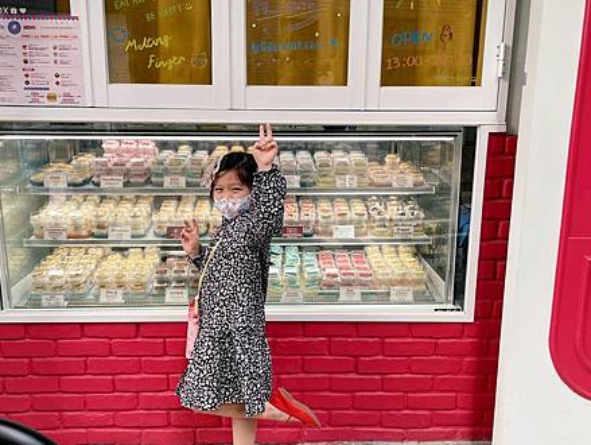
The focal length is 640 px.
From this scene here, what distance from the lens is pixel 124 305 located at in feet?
11.4

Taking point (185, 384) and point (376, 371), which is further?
point (376, 371)

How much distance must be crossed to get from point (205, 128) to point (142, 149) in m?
0.40

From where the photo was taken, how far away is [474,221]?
10.9 feet

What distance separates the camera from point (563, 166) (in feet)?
9.72

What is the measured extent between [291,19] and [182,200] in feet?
3.95

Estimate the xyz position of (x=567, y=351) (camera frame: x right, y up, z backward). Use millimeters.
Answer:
(1340, -633, -3165)

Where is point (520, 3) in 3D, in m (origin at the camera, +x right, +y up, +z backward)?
(1.09, 1.06, -3.10)

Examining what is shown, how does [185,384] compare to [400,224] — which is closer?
[185,384]

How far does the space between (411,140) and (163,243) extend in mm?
1440

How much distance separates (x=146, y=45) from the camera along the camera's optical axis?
124 inches

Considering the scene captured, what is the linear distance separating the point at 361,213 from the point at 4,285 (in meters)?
1.95

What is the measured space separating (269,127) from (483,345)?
66.5 inches

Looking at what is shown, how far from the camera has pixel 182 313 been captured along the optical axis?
337 centimetres

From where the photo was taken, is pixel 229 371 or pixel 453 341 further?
pixel 453 341

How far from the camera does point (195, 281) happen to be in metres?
3.54

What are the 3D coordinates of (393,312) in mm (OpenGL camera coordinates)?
(526, -479, -3438)

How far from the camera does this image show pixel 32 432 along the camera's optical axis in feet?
5.16

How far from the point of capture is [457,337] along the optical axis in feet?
11.5

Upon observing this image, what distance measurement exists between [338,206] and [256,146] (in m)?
0.99

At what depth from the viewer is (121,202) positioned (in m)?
3.62
